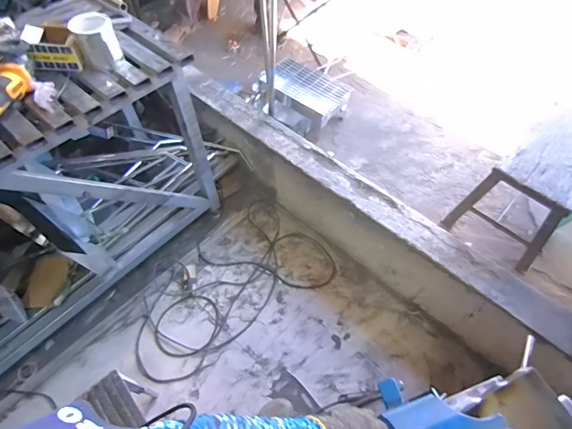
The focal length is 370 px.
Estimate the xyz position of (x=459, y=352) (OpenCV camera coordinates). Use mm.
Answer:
(693, 549, 1421)

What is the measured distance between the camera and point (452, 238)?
4.257 feet

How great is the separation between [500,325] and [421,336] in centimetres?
32.3

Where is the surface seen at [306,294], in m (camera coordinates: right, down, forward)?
(0.091, 0.348, 1.581)

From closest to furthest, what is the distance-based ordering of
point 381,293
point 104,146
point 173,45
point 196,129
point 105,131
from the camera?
1. point 173,45
2. point 196,129
3. point 381,293
4. point 105,131
5. point 104,146

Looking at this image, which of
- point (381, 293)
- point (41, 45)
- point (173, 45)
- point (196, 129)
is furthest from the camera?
point (381, 293)

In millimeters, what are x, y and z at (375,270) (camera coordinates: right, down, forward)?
(390, 241, 1563)

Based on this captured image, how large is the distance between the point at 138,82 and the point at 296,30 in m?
1.29

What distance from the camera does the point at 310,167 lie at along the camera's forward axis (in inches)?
58.72

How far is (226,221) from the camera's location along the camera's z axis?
1797 millimetres

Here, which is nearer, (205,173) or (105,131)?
(205,173)

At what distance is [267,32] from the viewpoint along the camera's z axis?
4.653 feet

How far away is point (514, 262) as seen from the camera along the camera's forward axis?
4.408 feet

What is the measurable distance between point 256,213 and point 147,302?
61.7cm

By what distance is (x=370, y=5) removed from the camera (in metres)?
2.03

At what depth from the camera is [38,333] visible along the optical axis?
1.35 metres

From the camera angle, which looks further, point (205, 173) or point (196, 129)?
point (205, 173)

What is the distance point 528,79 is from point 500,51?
22.3cm

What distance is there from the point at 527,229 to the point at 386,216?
1.977 feet

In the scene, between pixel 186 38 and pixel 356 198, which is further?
pixel 186 38

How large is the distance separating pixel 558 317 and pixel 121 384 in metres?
1.30

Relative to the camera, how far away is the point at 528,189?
3.515ft

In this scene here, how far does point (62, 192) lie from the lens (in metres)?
1.11
